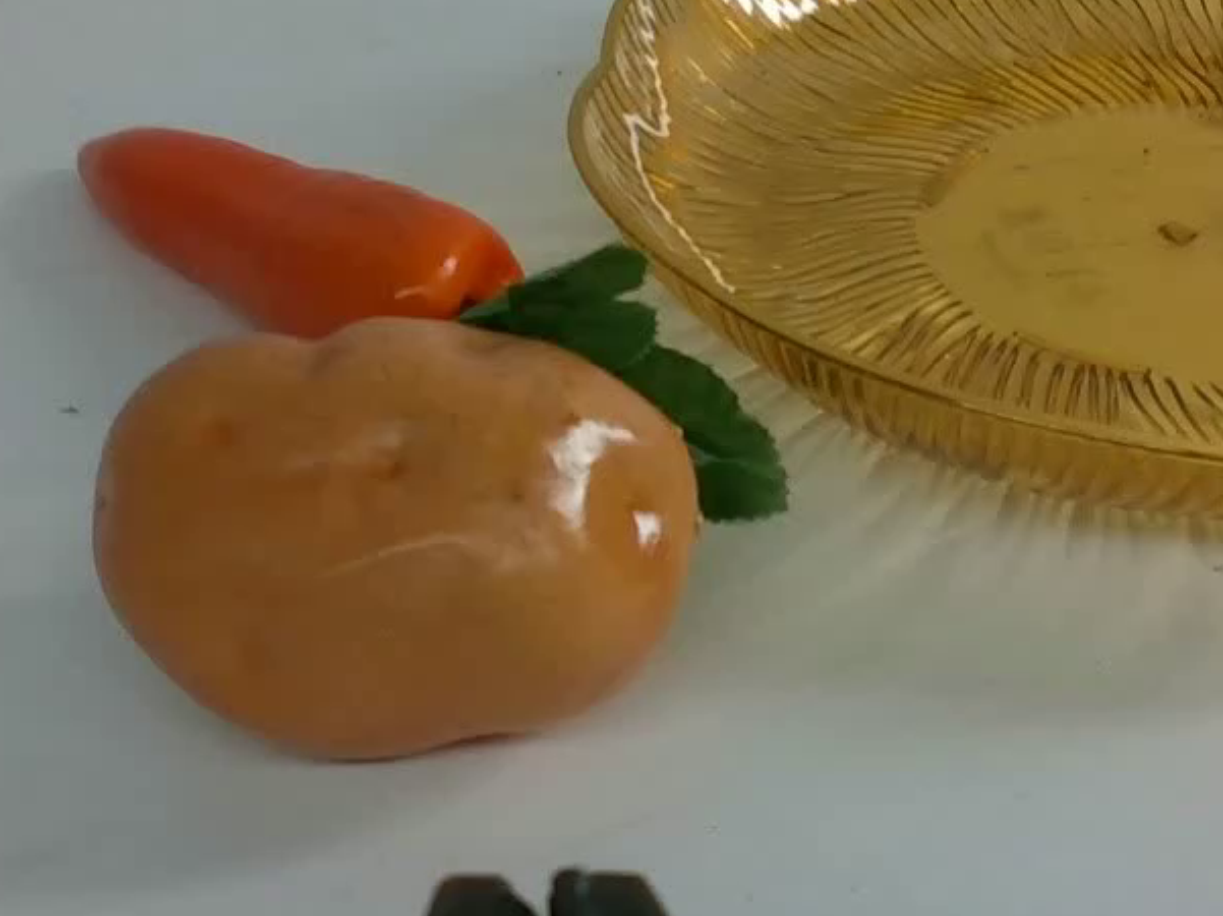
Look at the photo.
Edge to edge, the potato spans 9.0 centimeters.
The real-world distance between the potato at column 397, row 513 and the amber plate at column 1211, row 167 is approximately 24.0 centimeters.
The depth of the amber plate is 40.5 centimeters.
